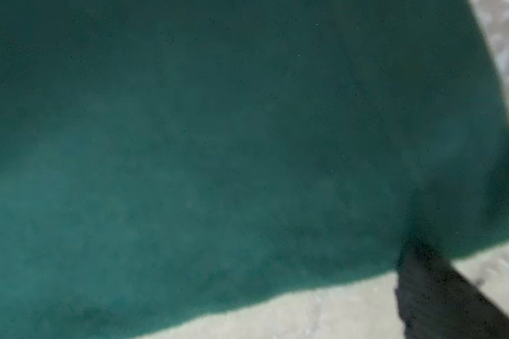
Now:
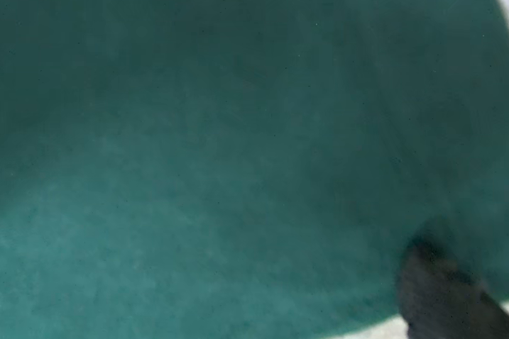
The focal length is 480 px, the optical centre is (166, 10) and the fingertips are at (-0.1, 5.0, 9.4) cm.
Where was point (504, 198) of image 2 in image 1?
[458, 145]
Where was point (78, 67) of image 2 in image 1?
[66, 26]
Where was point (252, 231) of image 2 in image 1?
[228, 185]
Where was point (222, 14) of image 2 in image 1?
out of view
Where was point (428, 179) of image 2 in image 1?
[390, 133]
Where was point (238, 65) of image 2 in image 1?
[219, 24]
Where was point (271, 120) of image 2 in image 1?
[244, 78]
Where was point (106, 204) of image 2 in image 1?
[92, 159]
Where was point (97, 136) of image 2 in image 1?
[83, 93]
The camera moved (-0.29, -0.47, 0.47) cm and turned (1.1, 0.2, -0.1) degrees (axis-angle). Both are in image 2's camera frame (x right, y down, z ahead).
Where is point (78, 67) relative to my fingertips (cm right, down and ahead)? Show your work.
In image 1: (66, 26)
Lens distortion: small, but non-square pixels can throw off triangulation
Depth ≈ 8.8 cm
Right of the camera = (x - centre x) * depth / focal length = (78 - 166) * 8.8 / 480 = -1.6 cm
Down from the camera = (y - centre y) * depth / focal length = (67 - 10) * 8.8 / 480 = 1.0 cm
Offset = (right, down, depth) - fingertips = (-1.6, 1.0, 8.8) - (-0.1, 5.0, 9.4) = (-1.5, -4.0, -0.6) cm
Is that point where the fingertips would close? no
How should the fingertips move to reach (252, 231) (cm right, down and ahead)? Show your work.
In image 1: (228, 185)
Lens distortion: small
Corrected for the turn = (228, 185) rotated by (-1.1, -0.2, 0.1) degrees = (226, 196)
Parallax in y = 196 - 231 = -35 px
Pixels from centre = 196 - 10 = 186 px
Depth = (focal length * move down - pixels from centre * move ahead) / parallax = (480 * (-0.47) - 186 * 0.47) / (-35) = (-225.6 - 87.42) / (-35) = -313.02 / (-35) = 8.9 cm
Right of the camera ≈ 1.6 cm
Down from the camera ≈ 3.9 cm
Offset = (right, down, depth) - fingertips = (1.6, 3.9, 8.9) - (-0.1, 5.0, 9.4) = (1.7, -1.1, -0.5) cm
Is that point where the fingertips would close? maybe
